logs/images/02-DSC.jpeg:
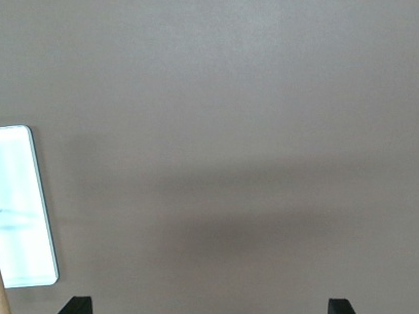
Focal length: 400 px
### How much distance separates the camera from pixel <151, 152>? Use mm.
559 mm

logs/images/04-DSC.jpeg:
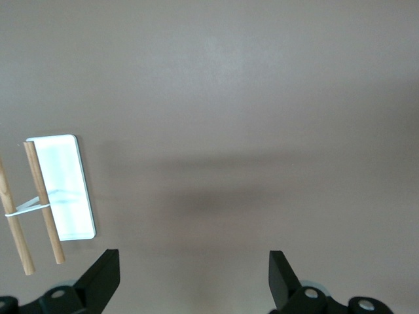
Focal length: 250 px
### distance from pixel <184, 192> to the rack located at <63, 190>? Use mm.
266 mm

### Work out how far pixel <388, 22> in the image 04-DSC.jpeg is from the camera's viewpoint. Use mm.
464 mm

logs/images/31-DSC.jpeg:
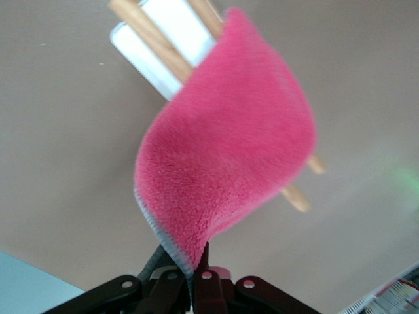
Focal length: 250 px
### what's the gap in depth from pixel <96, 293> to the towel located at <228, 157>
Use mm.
75 mm

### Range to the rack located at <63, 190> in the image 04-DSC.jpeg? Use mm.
554 mm

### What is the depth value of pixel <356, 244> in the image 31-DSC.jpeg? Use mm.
500 mm

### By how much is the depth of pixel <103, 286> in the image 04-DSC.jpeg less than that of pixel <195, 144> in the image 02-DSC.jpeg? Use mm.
422 mm

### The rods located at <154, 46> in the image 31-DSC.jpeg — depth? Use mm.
159 mm

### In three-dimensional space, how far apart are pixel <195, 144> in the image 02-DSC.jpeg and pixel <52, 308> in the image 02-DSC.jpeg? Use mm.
340 mm

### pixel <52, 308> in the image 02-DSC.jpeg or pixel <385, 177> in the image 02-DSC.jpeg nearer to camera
pixel <385, 177> in the image 02-DSC.jpeg

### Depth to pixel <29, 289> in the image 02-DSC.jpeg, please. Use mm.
619 mm

